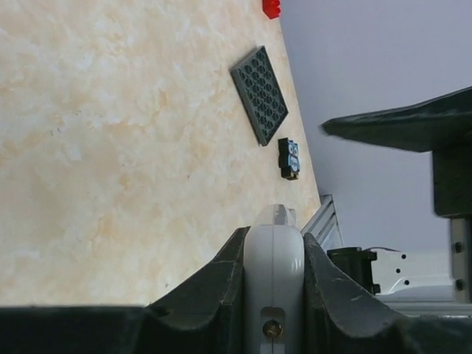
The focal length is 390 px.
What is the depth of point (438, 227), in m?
0.849
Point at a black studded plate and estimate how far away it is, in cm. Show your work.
Pixel: (252, 72)
Edges: (246, 56), (275, 132)
Apparent size = √((275 - 246)² + (132 - 56)²) = 81 px
True size ≈ 13.3 cm
Depth = focal length × true size / apparent size = 390 × 13.3 / 81 = 64.0 cm
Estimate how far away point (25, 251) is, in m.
0.268
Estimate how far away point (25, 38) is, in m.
0.287
